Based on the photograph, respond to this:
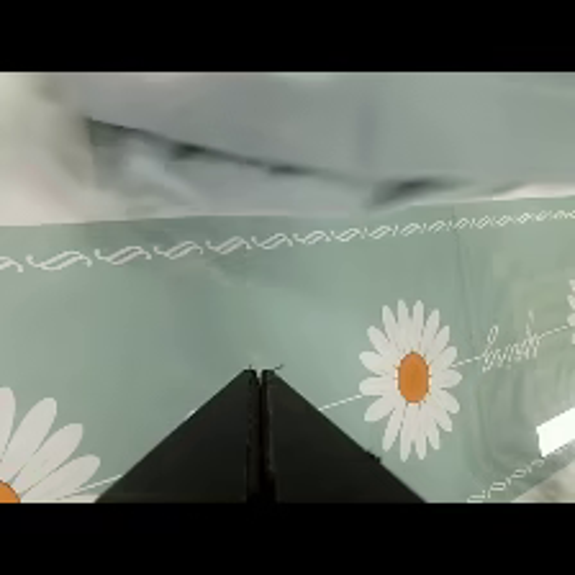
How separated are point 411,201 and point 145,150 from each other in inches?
9.10

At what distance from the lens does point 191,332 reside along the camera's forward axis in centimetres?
35.0

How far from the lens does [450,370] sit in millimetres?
497

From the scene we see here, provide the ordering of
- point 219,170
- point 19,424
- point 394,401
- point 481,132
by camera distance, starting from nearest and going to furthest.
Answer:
point 19,424, point 219,170, point 394,401, point 481,132

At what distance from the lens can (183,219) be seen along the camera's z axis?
35.3 cm

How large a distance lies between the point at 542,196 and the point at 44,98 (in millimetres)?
490

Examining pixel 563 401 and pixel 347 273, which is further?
pixel 563 401

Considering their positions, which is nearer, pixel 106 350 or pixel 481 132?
pixel 106 350

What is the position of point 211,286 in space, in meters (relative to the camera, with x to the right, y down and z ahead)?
(-0.033, -0.007, 0.361)

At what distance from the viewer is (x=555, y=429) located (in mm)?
594

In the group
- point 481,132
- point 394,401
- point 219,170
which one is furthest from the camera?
point 481,132

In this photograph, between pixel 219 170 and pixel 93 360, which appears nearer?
pixel 93 360

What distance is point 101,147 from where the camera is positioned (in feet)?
1.060

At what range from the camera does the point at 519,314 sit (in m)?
0.569

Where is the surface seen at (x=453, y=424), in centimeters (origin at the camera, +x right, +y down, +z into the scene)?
(14.8, 10.2, 49.3)

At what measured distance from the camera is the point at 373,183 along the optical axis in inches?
17.96

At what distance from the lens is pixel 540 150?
0.613 meters

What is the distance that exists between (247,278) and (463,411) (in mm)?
238

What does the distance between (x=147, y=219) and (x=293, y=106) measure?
139mm

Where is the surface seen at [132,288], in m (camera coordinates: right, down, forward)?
(-0.072, -0.005, 0.330)

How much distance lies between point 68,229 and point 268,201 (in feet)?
0.435

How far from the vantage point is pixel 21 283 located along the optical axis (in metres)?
0.294

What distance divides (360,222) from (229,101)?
13.0 cm
